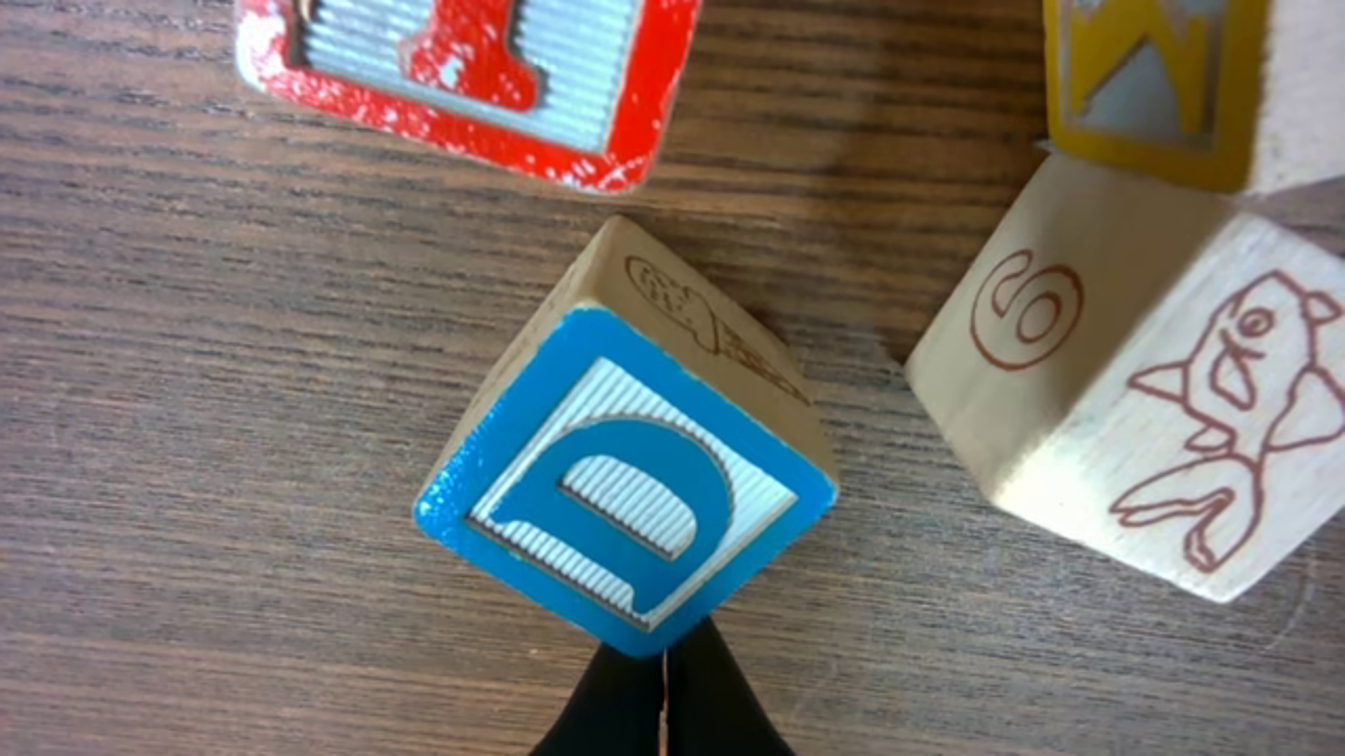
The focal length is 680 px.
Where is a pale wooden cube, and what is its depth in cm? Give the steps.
Pixel: (1127, 364)
Opposite edges: (1074, 540), (1233, 208)
Size in the image = √((1233 - 1074)² + (540 - 208)²) = 368 px
Real size ≈ 3.0 cm
Depth = focal length × real size / size in the image = 680 × 3.0 / 368 = 5.5 cm
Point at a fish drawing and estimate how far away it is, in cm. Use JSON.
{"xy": [1253, 387], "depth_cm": 5.6}
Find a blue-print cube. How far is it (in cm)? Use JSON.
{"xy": [633, 475], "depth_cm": 6.2}
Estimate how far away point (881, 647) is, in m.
0.11
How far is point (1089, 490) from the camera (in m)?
0.06
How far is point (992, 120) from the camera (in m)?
0.07
